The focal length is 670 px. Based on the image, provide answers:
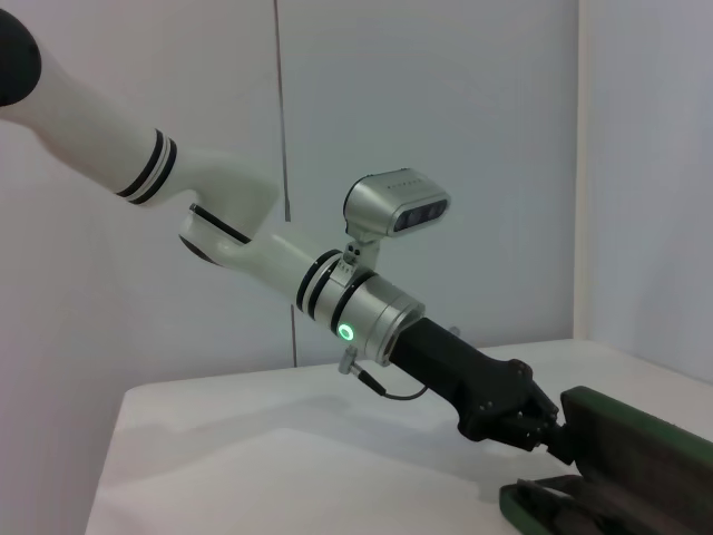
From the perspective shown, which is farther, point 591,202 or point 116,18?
point 591,202

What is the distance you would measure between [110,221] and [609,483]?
0.582 metres

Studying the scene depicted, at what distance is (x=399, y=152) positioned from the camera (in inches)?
33.49

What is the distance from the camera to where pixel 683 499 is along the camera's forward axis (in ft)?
1.300

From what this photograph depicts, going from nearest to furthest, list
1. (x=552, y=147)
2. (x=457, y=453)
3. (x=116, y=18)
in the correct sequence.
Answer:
(x=457, y=453) < (x=116, y=18) < (x=552, y=147)

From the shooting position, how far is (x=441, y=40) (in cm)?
83.8

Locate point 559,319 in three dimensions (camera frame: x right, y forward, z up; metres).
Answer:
(0.280, 0.970, -0.072)

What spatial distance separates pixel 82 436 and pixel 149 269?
8.39 inches

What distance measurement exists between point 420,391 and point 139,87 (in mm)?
455

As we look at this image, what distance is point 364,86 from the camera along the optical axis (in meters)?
0.820

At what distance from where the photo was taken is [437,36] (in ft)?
2.737

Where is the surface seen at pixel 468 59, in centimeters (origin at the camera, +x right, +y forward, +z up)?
(13.1, 85.3, 26.4)

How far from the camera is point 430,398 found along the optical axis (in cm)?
72.5

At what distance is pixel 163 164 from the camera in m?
0.495

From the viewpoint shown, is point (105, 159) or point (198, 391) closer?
point (105, 159)

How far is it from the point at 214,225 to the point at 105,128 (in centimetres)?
11.8

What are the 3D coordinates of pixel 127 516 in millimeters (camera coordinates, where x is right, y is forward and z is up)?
(-169, 485, -176)

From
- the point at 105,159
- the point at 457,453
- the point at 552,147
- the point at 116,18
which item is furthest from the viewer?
the point at 552,147

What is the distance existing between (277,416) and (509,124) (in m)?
0.486

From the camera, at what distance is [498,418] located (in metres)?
0.474

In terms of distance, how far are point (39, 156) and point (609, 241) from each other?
699mm

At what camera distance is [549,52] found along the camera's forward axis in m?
0.885

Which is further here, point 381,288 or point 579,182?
point 579,182
